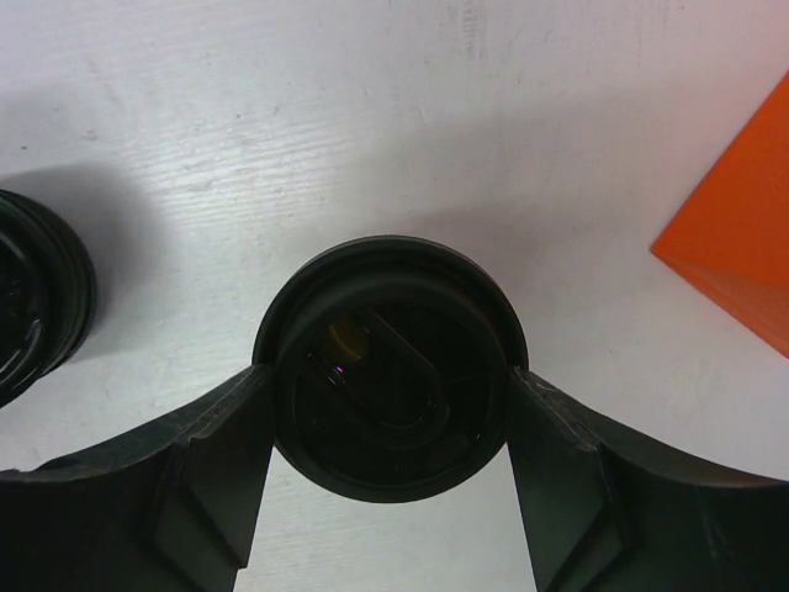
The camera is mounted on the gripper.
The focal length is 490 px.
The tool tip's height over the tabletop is 100 millimetres.
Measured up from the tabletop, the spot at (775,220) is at 60 millimetres.
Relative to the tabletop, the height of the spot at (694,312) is 0 millimetres.
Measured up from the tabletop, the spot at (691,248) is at 27 millimetres.
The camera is 240 millimetres above the tabletop.
